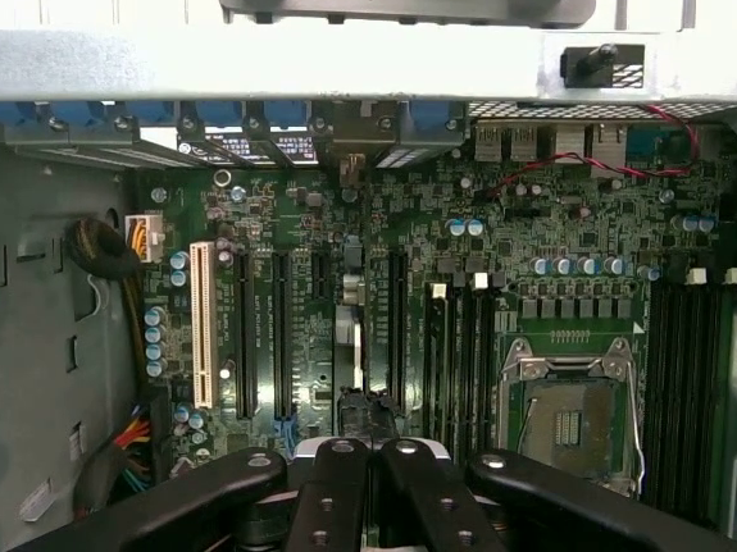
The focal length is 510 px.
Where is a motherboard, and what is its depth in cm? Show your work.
Pixel: (468, 292)
Endpoints: (144, 296), (655, 314)
Span in the image = √((655 - 144)² + (314 - 296)²) = 511 px
Physical span ≈ 27.8 cm
Depth = focal length · physical span / span in the image = 510 · 27.8 / 511 = 27.7 cm
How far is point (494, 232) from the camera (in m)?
0.270
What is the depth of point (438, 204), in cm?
26.8
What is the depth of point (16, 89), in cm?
11.3
